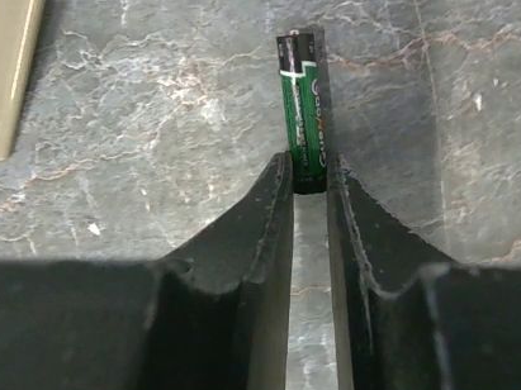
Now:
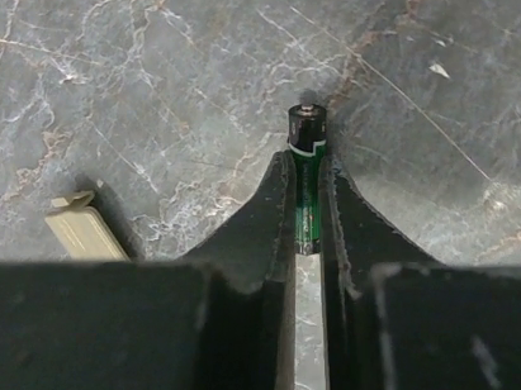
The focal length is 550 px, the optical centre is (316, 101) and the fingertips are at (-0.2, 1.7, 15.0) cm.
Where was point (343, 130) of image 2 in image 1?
[361, 92]
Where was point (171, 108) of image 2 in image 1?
out of view
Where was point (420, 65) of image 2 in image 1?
[466, 86]
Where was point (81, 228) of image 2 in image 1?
[8, 0]
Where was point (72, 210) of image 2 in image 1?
out of view
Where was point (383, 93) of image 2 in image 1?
[420, 87]
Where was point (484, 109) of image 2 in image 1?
[485, 153]
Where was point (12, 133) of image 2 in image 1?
out of view
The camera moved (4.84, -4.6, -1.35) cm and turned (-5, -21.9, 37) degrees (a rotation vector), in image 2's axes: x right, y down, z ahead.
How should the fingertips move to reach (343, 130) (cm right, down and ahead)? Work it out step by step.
In image 1: (361, 92)
Lens distortion: small
Corrected for the turn = (361, 92) rotated by (5, 21.9, -37) degrees = (543, -56)
Shift in x = 543 − 343 = 200 px
Pixels from centre = 543 − 316 = 227 px
Depth = (focal length × move right − pixels from centre × move ahead) / shift = (550 × 4.84 − 227 × (-1.35)) / 200 = (2662 − (-306.45)) / 200 = 2968.45 / 200 = 14.8 cm
Right of the camera = (x − centre x) × depth / focal length = (343 − 316) × 14.8 / 550 = 0.7 cm
Down from the camera = (y − centre y) × depth / focal length = (130 − 101) × 14.8 / 550 = 0.8 cm
From the fingertips = (right, down, depth) − fingertips = (0.7, 0.8, 14.8) − (-0.2, 1.7, 15.0) = (0.9, -0.9, -0.2) cm
Between the fingers? maybe
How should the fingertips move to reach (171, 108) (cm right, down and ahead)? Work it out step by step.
In image 1: out of view, so can't triangulate
Depth ≈ 16.4 cm
Right of the camera = (x − centre x) × depth / focal length = (171 − 316) × 16.4 / 550 = -4.3 cm
Down from the camera = (y − centre y) × depth / focal length = (108 − 101) × 16.4 / 550 = 0.2 cm
From the fingertips = (right, down, depth) − fingertips = (-4.3, 0.2, 16.4) − (-0.2, 1.7, 15.0) = (-4.1, -1.5, 1.4) cm
Between the fingers? no
